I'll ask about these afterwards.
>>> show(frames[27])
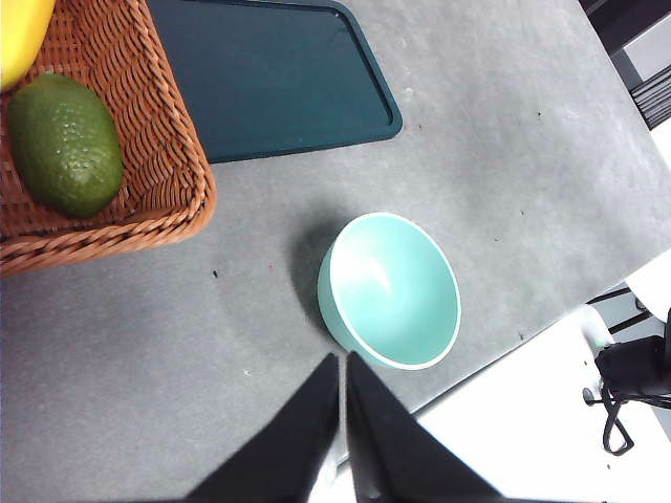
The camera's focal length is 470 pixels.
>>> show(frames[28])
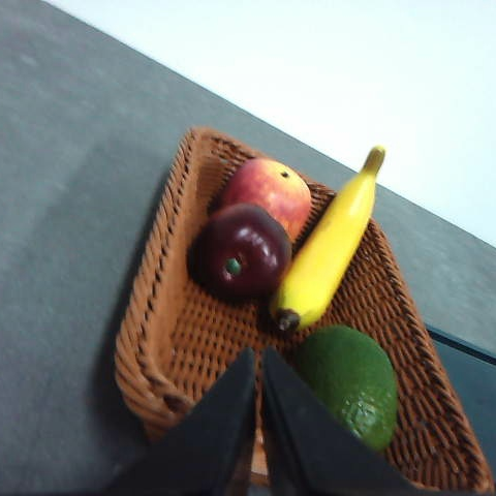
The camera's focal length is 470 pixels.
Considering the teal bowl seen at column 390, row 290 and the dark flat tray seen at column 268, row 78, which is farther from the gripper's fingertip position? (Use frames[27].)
The dark flat tray.
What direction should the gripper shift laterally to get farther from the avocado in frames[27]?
Right.
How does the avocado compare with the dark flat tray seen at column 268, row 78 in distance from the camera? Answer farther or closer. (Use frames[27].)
Closer.
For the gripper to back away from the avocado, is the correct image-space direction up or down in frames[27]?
Down.
